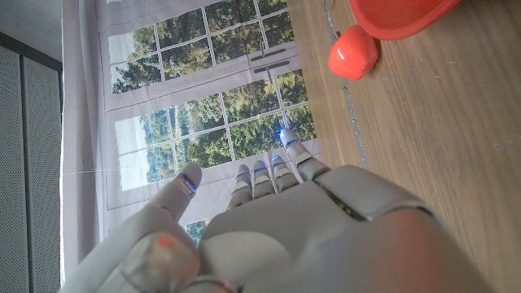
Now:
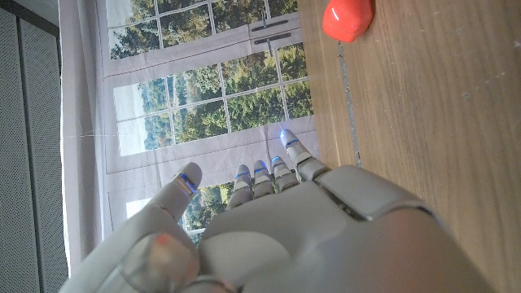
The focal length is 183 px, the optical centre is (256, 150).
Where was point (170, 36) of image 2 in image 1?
[171, 69]
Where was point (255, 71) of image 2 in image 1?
[256, 98]
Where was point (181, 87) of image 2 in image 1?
[183, 117]
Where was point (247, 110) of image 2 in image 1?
[250, 137]
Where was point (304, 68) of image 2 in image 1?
[304, 93]
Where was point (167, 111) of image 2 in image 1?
[169, 141]
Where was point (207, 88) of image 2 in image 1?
[209, 117]
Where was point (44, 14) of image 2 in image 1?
[47, 51]
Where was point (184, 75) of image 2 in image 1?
[185, 105]
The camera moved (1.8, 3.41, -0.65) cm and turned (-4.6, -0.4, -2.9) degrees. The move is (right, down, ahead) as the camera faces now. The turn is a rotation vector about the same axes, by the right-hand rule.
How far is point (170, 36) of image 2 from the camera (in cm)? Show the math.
Match in image 1: (171, 69)
Lens distortion: small, but non-square pixels can throw off triangulation
Depth ≈ 65.6 cm
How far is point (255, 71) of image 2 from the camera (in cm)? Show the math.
Match in image 1: (256, 98)
Lens distortion: small, but non-square pixels can throw off triangulation
Depth ≈ 61.8 cm
